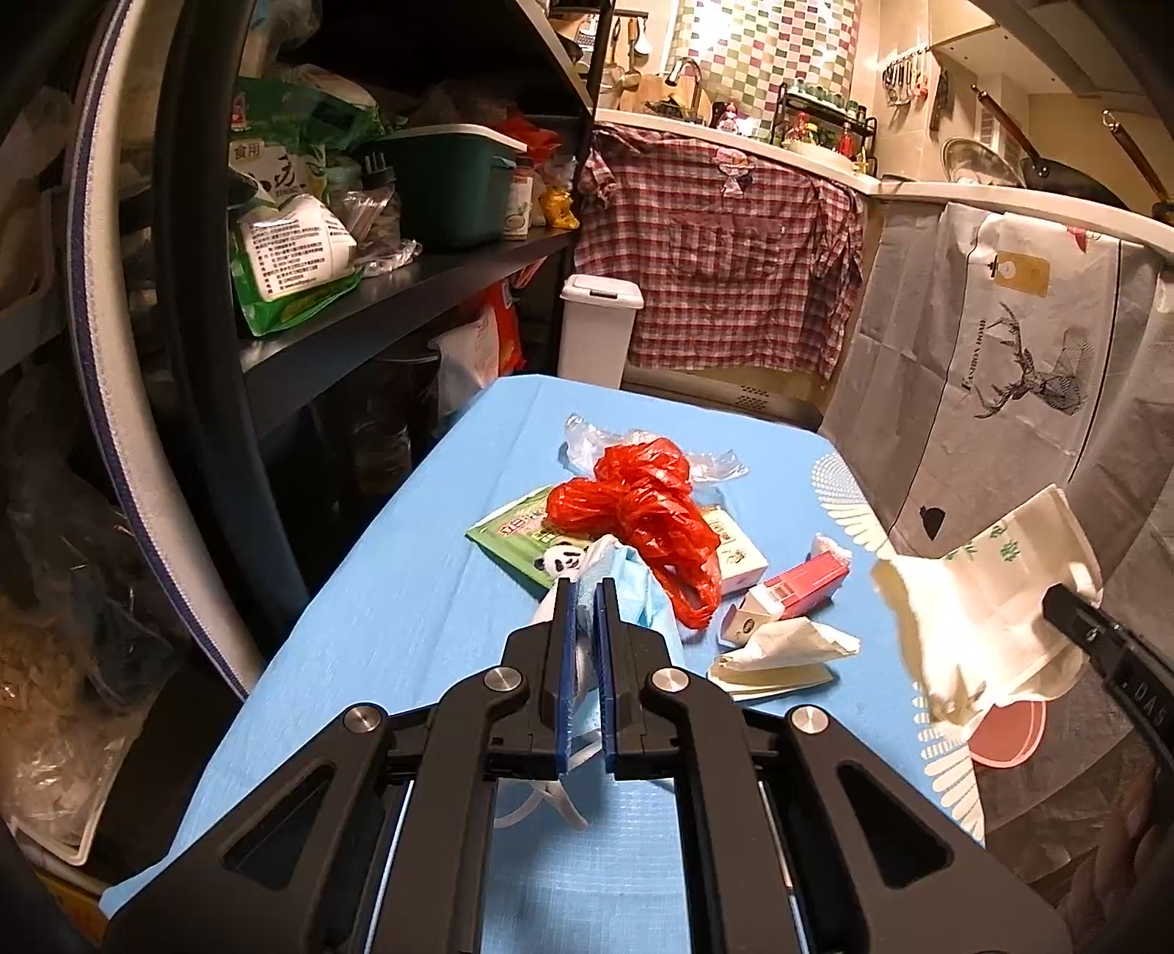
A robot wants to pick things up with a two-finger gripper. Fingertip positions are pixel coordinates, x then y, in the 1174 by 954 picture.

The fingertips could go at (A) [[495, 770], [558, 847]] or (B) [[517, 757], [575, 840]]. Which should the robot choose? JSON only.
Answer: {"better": "A", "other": "slips"}

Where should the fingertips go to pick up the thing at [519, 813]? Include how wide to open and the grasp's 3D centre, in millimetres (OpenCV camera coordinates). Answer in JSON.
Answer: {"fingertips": [[483, 843], [558, 779]], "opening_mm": 51, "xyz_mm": [-31, 158, 170]}

